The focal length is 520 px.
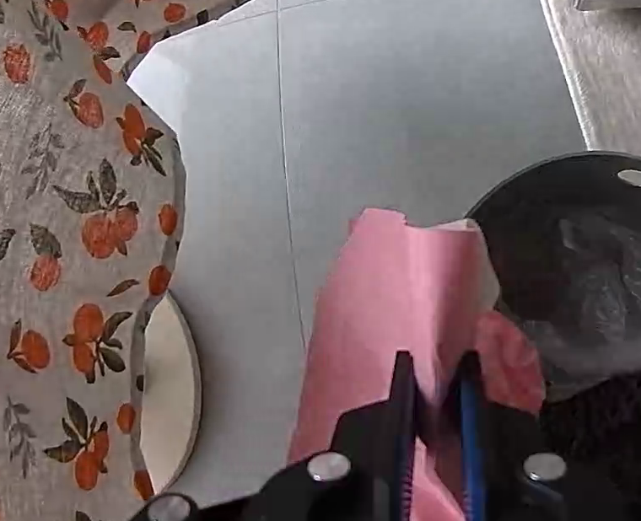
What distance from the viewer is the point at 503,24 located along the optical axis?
0.613 m

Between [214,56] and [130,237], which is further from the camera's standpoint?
[214,56]

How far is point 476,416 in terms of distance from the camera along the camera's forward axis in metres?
0.089

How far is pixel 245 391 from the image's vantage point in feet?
1.928

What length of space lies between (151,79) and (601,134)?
25.18 inches

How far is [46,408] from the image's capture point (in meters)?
0.238

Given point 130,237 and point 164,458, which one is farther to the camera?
point 164,458

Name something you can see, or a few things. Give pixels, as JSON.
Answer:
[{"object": "crumpled pink paper", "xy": [385, 299]}]

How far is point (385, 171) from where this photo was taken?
604mm

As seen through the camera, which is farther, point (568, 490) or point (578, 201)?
point (578, 201)

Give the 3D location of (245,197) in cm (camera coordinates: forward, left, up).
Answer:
(64.1, 9.5, 7.7)

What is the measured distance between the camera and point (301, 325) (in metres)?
0.588

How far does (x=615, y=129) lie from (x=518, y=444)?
0.592 m

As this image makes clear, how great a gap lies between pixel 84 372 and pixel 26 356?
0.049 m

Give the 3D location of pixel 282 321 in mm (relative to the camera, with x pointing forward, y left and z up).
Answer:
(594, 44, -70)

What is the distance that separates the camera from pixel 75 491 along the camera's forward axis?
0.244 m

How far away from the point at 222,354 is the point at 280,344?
2.96 inches

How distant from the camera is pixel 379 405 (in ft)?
0.319
